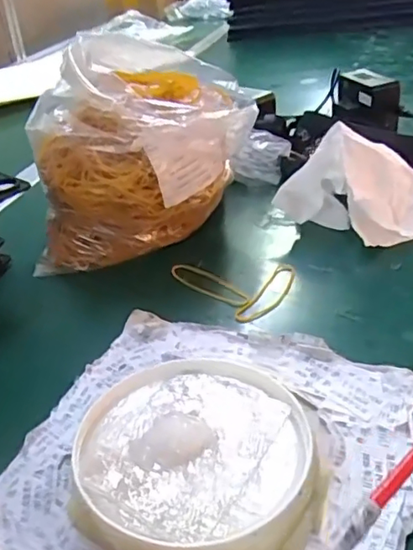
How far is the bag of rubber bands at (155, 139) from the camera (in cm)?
48.7
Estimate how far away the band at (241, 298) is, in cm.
44.3
